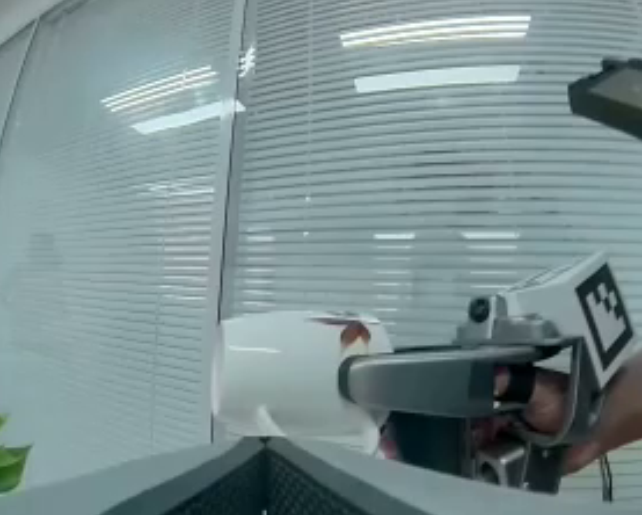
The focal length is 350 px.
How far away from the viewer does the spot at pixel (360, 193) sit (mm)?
664
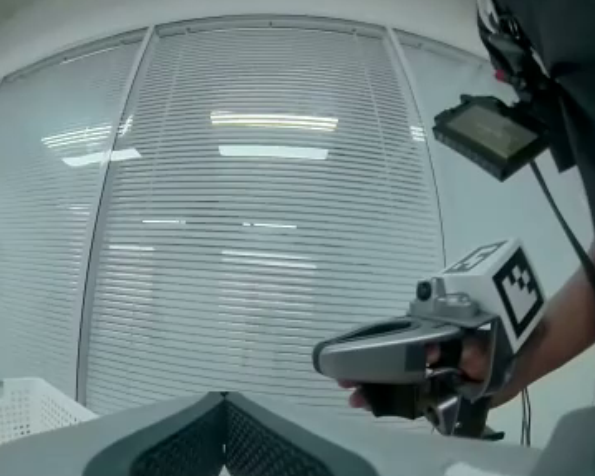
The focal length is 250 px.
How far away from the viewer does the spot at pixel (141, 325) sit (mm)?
592
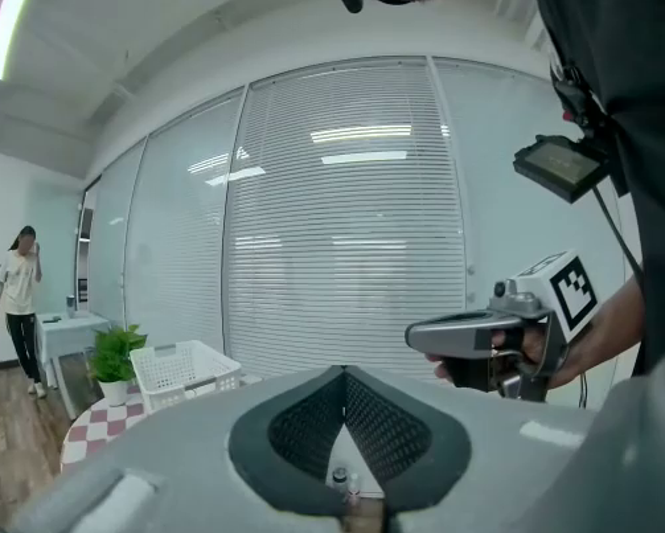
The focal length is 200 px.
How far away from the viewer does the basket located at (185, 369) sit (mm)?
623
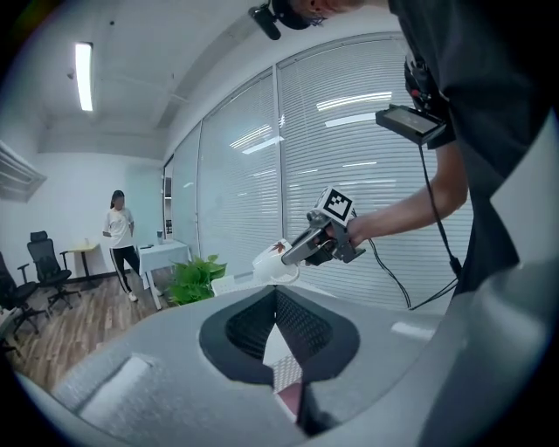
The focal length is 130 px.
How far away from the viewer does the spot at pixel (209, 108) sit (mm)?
1250
